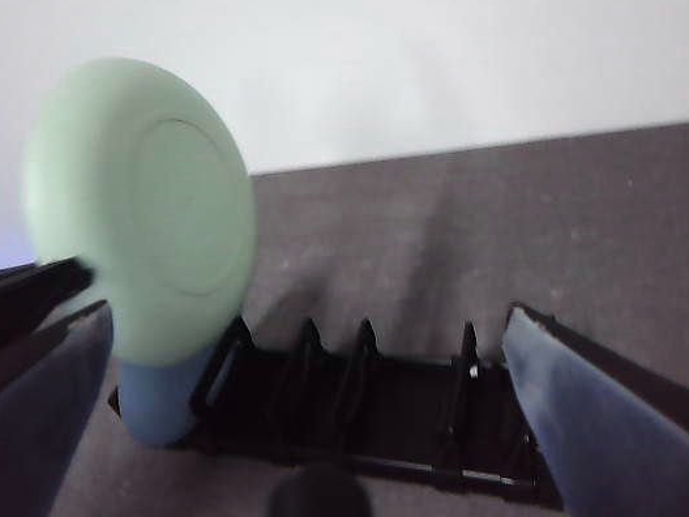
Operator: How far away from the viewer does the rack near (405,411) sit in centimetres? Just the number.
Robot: 53.4
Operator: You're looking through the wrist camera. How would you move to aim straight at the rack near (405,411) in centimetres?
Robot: 8.6 to the right / 29.8 down
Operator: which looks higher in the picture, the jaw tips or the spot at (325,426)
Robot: the jaw tips
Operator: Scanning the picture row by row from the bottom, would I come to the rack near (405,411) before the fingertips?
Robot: yes
